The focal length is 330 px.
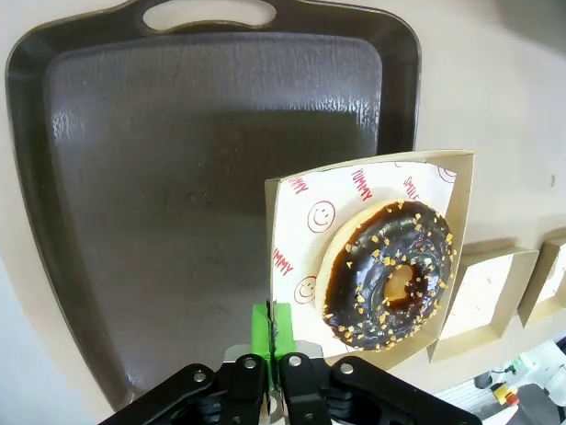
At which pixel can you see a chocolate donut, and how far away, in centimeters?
[389, 273], 14.8 centimeters

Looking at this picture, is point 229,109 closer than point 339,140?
Yes

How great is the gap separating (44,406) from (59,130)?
37.2 centimetres

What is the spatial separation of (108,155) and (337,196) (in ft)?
0.546

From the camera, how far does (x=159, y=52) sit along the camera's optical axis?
0.194 meters

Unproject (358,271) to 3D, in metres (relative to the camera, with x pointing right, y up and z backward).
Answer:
(0.034, -0.026, -0.143)

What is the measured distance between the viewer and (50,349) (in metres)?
0.272

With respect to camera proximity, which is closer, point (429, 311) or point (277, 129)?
point (429, 311)

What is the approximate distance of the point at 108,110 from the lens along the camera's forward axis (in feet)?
0.661

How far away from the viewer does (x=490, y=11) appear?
219 millimetres

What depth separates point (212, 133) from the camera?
0.223 meters

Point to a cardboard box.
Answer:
(462,233)

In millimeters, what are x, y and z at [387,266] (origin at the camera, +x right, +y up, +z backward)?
(48, -25, -146)

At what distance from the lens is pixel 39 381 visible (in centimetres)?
29.0

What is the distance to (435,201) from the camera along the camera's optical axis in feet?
0.579

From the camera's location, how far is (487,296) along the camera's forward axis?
0.362 meters

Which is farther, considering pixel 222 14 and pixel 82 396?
pixel 82 396

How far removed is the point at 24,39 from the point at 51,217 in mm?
134

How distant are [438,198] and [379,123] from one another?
89 mm
